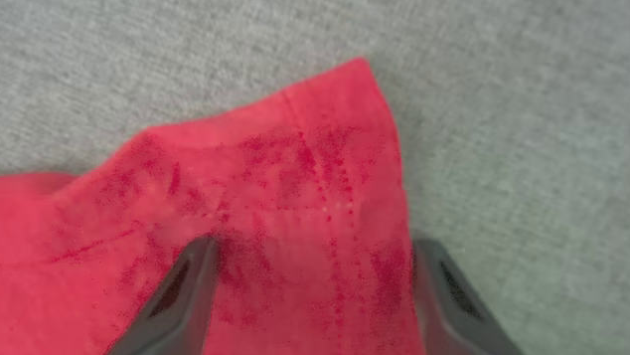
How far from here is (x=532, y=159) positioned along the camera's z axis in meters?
0.106

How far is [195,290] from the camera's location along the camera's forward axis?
88 millimetres

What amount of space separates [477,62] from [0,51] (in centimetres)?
10.2

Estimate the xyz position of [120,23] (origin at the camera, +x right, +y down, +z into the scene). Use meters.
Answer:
(-0.041, -0.032, 0.105)

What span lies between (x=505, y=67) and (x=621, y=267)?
0.051 m

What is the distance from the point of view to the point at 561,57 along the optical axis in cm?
10.7

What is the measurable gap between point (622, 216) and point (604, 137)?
1.8cm

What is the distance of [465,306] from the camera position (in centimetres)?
8.6

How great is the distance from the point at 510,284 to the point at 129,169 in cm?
8.5

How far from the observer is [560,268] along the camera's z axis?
106 millimetres

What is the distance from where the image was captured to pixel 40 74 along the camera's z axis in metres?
0.105

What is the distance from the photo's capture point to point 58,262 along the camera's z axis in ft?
0.338

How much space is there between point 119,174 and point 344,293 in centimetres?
5.3

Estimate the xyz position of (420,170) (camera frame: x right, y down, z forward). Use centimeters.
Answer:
(2.3, -0.1, 10.6)

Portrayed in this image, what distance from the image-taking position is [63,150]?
0.105 m

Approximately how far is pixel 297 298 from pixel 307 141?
0.034m

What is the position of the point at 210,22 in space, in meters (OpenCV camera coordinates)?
(-0.022, -0.032, 0.106)

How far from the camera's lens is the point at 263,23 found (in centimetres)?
10.6
